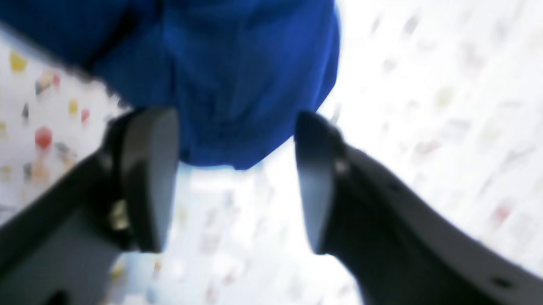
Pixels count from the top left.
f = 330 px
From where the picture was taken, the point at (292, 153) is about 21.9 centimetres away.
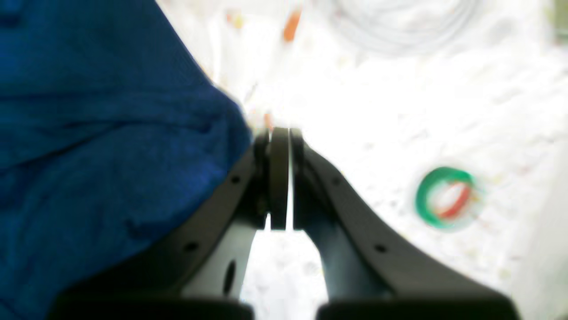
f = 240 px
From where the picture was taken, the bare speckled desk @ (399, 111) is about 17.9 centimetres away.
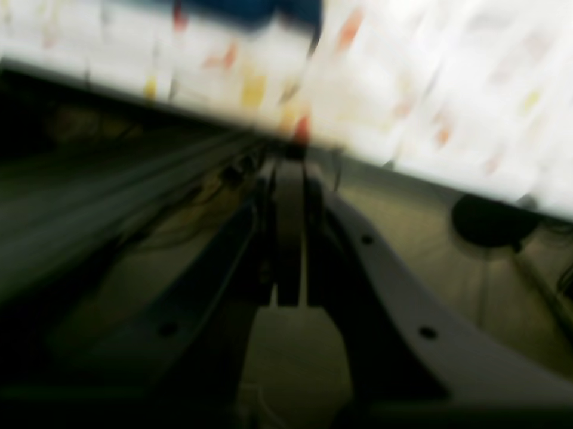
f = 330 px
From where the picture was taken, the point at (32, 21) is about 19.1 centimetres away.
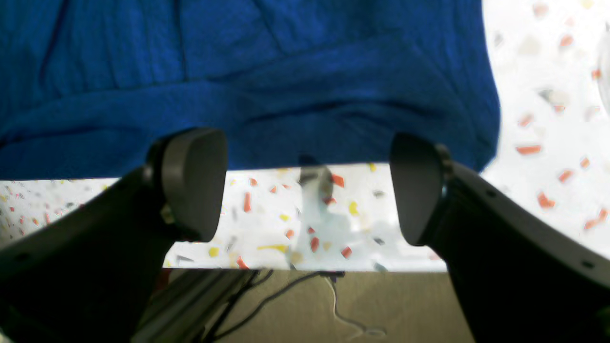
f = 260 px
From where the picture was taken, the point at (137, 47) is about 22.9 centimetres away.
